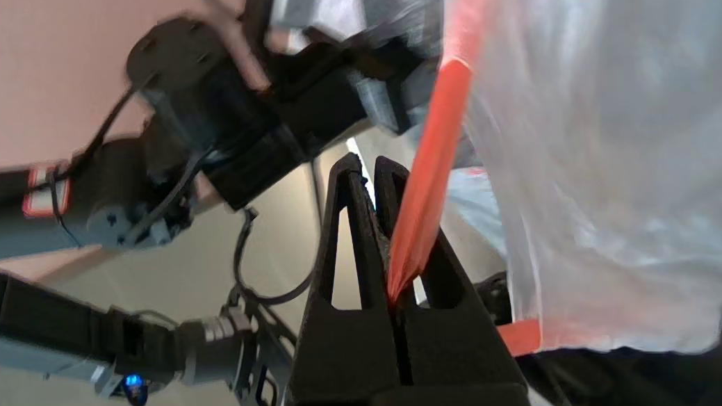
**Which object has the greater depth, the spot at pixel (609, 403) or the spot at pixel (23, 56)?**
the spot at pixel (23, 56)

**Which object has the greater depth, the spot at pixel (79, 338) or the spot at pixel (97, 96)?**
the spot at pixel (97, 96)

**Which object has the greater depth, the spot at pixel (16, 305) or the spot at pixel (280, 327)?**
the spot at pixel (280, 327)

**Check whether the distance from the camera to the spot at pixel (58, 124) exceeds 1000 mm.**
no

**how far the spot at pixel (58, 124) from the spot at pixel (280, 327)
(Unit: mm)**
approx. 403 mm

